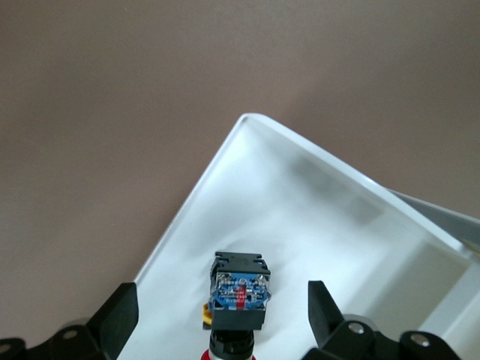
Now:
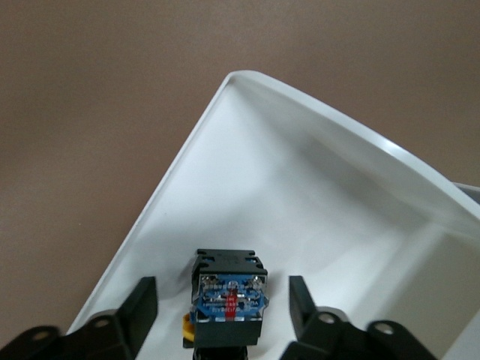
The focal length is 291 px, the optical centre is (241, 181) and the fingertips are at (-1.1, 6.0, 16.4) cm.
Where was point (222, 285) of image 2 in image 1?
[234, 281]
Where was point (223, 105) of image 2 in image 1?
[238, 138]
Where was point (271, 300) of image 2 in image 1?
[274, 294]
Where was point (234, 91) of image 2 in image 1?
[247, 127]
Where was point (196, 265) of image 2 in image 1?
[214, 264]
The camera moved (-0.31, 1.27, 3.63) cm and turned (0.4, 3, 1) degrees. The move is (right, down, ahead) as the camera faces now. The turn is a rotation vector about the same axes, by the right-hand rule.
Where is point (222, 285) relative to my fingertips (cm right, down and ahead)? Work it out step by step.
Match in image 1: (234, 281)
Lens distortion: small
With the camera's turn undone = (234, 281) rotated by (-0.4, -3, -1) degrees = (220, 284)
Disparity in x = 220 - 222 = -2 px, too small to triangulate
Depth ~ 13.8 cm
Right of the camera = (x - centre x) * depth / focal length = (222 - 241) * 13.8 / 291 = -0.9 cm
Down from the camera = (y - centre y) * depth / focal length = (285 - 181) * 13.8 / 291 = 4.9 cm
Offset = (right, down, depth) - fingertips = (-0.9, 4.9, 13.8) - (-1.1, 6.0, 16.4) = (0.2, -1.1, -2.6) cm
Would closing now pinch that exact spot? maybe
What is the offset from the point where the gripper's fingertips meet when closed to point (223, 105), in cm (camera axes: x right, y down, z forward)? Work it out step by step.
Match in image 1: (238, 138)
Lens distortion: small
With the camera's turn undone = (238, 138) rotated by (-0.4, -3, -1) degrees = (222, 140)
Disparity in y = 140 - 105 = 35 px
Pixels from centre = 140 - 181 = -41 px
Depth = (focal length * move down - pixels from centre * move ahead) / disparity = (291 * 1.27 - (-41) * 3.63) / 35 = (369.57 - (-148.83)) / 35 = 518.4 / 35 = 14.8 cm
Right of the camera = (x - centre x) * depth / focal length = (223 - 241) * 14.8 / 291 = -0.9 cm
Down from the camera = (y - centre y) * depth / focal length = (105 - 181) * 14.8 / 291 = -3.9 cm
Offset = (right, down, depth) - fingertips = (-0.9, -3.9, 14.8) - (-1.1, 6.0, 16.4) = (0.2, -9.9, -1.6) cm
Would closing now pinch that exact spot? no
